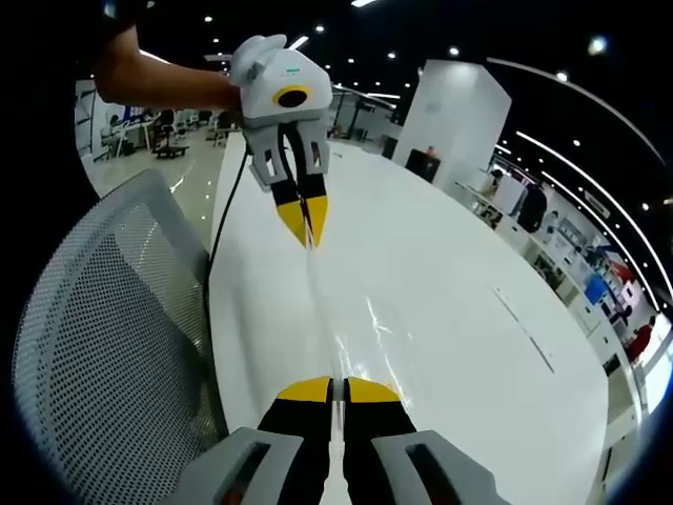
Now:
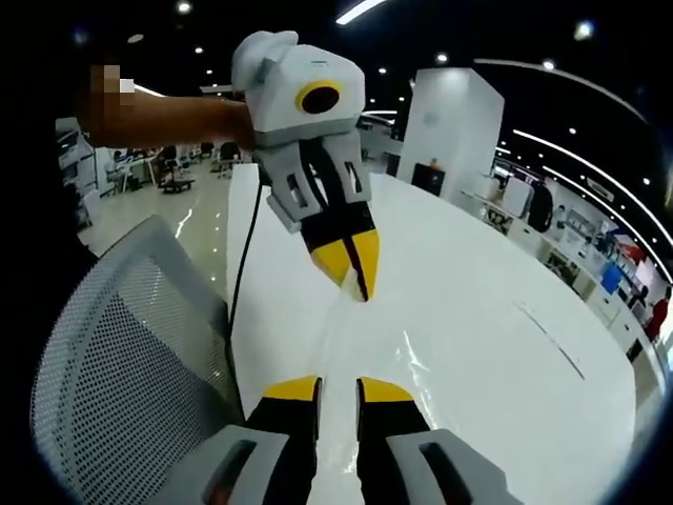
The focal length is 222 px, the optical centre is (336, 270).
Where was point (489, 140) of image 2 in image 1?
[490, 137]
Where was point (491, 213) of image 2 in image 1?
[482, 206]
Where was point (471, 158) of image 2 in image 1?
[469, 151]
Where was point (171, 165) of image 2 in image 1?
[168, 131]
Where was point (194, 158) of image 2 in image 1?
[190, 125]
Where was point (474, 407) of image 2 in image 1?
[438, 377]
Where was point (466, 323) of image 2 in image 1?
[437, 298]
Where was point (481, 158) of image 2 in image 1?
[479, 153]
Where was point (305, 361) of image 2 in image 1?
[276, 311]
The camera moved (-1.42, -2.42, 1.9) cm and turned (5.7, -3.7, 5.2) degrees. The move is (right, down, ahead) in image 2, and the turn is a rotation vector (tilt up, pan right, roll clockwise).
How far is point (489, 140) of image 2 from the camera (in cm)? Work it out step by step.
Match in image 1: (490, 137)
Lens distortion: too large to triangulate
Depth by eye ~ 183.7 cm
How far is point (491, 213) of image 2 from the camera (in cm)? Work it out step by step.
Match in image 1: (482, 206)
Lens distortion: too large to triangulate
Depth by eye ~ 189.3 cm
